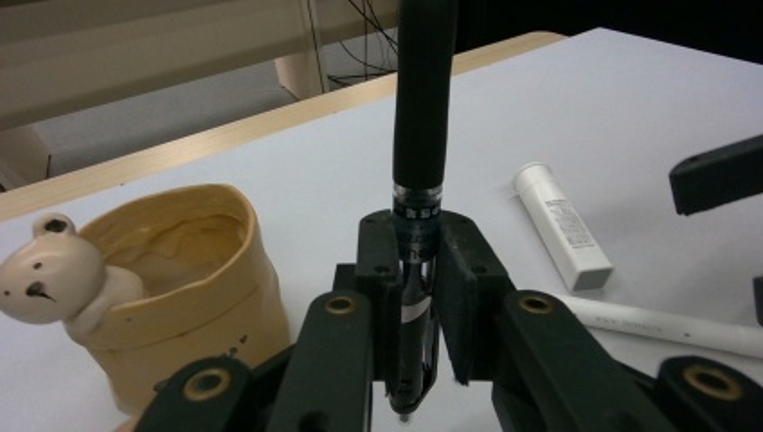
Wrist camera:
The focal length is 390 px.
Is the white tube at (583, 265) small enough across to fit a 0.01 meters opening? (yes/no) No.
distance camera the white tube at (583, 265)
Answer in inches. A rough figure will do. 8 inches.
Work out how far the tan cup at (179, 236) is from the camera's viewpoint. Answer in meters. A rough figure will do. 0.19 meters.
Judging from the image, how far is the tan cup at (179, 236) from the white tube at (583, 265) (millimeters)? 202 millimeters.
